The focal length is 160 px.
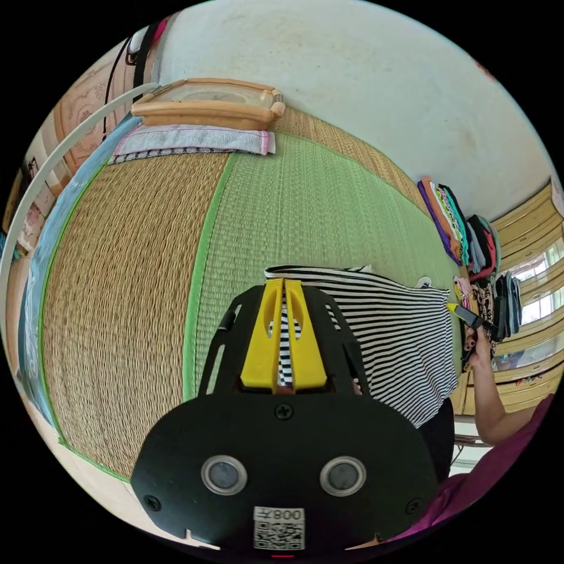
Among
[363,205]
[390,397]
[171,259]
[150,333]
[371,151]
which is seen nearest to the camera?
[150,333]

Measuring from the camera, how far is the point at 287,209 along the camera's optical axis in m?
0.36

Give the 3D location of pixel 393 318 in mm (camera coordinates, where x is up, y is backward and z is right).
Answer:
(-87, -383, 297)

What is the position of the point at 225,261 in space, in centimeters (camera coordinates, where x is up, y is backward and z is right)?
(4.4, -27.8, -10.4)

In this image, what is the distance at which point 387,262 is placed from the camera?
0.45m

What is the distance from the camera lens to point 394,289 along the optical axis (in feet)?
1.37

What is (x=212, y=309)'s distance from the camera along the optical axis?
0.25 meters

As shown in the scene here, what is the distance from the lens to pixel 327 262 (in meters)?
0.36

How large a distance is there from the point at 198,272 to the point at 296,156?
481mm

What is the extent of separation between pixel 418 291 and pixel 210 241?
0.66 meters

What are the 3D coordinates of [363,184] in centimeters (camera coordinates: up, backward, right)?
(39.9, -53.5, 31.5)

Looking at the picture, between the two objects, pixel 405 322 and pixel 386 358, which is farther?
pixel 405 322

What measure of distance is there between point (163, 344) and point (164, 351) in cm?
1.0

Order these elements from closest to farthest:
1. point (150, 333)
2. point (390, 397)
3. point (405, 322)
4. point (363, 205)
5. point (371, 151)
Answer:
1. point (150, 333)
2. point (390, 397)
3. point (405, 322)
4. point (363, 205)
5. point (371, 151)

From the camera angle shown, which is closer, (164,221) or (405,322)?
(164,221)

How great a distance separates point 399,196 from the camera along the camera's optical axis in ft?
2.19

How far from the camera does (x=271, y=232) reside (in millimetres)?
328

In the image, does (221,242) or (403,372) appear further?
(403,372)

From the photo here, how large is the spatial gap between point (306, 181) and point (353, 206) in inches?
6.62

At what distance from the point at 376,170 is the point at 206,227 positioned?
891mm

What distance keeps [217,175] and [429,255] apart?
0.94 metres

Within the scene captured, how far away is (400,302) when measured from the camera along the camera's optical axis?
41.3cm

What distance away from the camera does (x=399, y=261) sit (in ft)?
1.59
